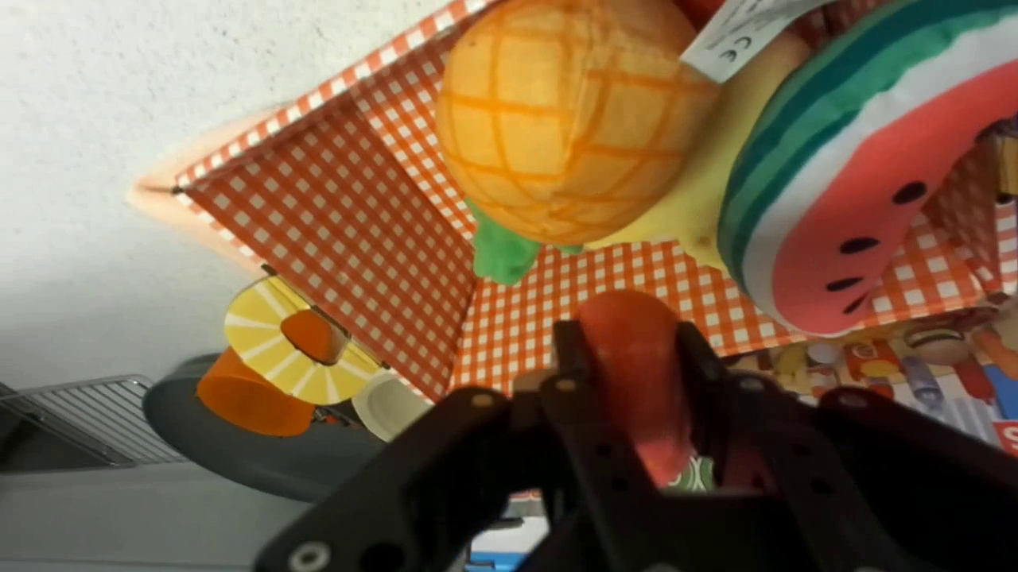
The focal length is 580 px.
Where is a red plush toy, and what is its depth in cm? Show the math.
Position in the image: (632, 341)
Edge pixels: (616, 291), (682, 469)
Apparent span = √((682 − 616)² + (469 − 291)²) = 190 px
Physical span ≈ 5.1 cm
Depth = focal length × physical span ÷ apparent span = 580 × 5.1 ÷ 190 = 15.6 cm
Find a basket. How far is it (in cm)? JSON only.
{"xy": [333, 230], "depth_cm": 28.8}
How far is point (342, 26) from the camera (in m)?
0.279
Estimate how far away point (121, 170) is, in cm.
37.2
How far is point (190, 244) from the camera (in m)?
0.416
